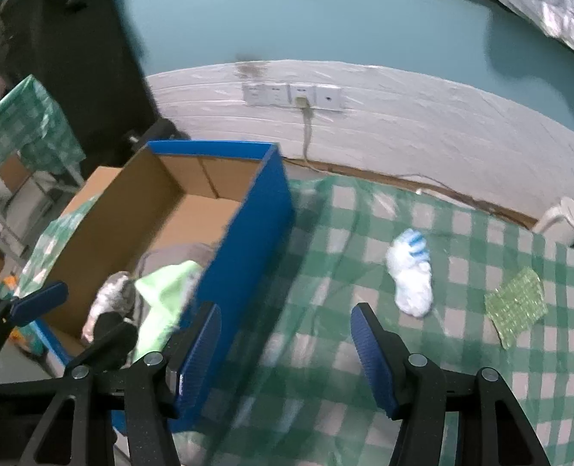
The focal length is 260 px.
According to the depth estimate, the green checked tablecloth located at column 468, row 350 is 23.0 cm from the camera.
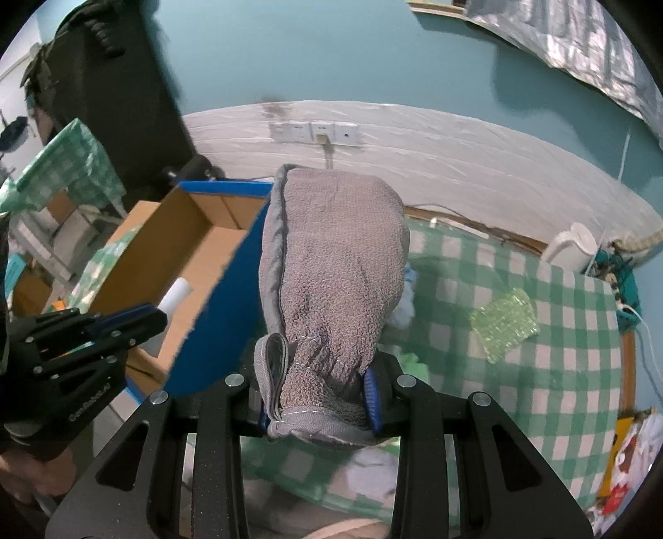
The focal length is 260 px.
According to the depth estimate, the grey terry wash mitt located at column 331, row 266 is 12.9 cm from the camera.
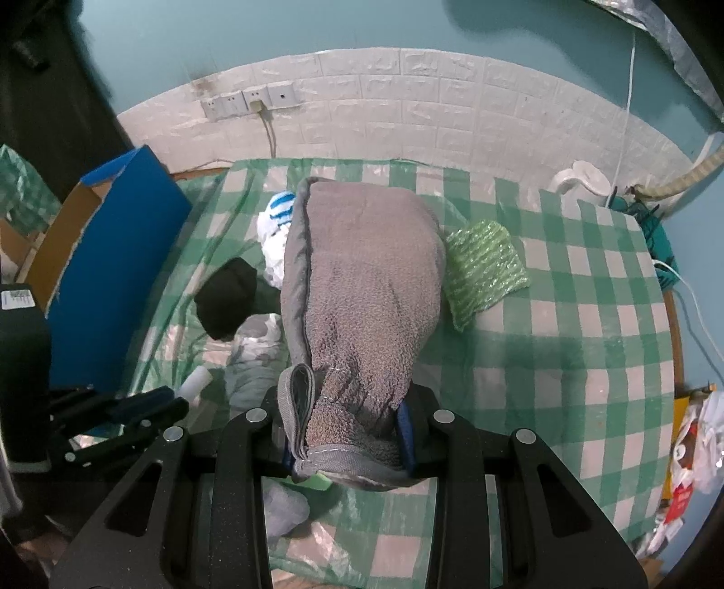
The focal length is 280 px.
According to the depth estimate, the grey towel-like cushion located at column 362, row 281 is 13.1 cm from the camera.
